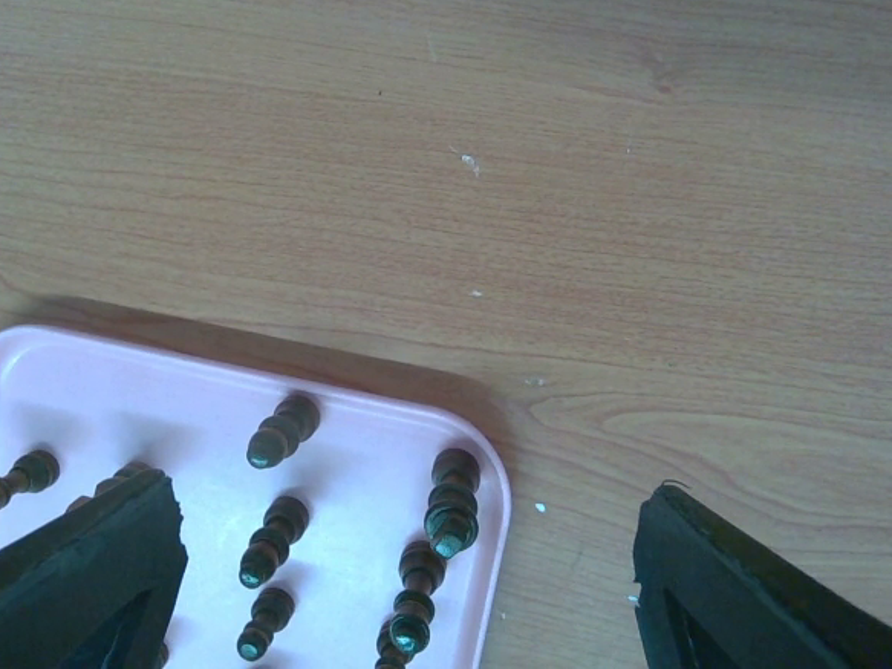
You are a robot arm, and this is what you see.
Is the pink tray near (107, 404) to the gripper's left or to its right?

left

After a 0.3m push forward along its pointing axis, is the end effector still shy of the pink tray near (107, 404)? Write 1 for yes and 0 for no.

0

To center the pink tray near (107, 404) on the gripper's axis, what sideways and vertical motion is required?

left by 0.124m, then down by 0.070m

